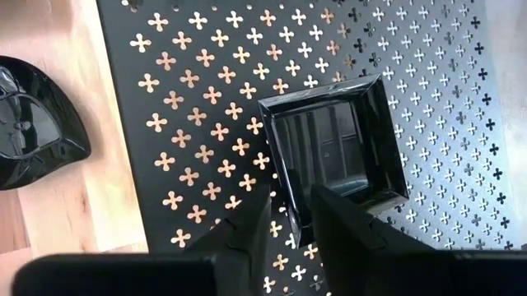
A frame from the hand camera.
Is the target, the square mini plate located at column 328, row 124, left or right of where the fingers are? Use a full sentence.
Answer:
Relative to the gripper, the square mini plate located at column 328, row 124 is on the right.
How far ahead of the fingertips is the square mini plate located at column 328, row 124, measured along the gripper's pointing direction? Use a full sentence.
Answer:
Looking down the gripper's axis, the fingertips are behind the square mini plate located at column 328, row 124 by 2.0 centimetres.
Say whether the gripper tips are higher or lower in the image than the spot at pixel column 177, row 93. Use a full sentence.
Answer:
In the image, the gripper tips appear lower than the spot at pixel column 177, row 93.
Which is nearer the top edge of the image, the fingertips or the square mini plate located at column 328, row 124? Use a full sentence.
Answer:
The square mini plate located at column 328, row 124 is closer to the top edge than the fingertips.
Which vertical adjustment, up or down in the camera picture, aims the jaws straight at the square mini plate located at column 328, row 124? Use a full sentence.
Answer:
As shown by the wrist cam, the gripper reaches the square mini plate located at column 328, row 124 in aim by moving up.
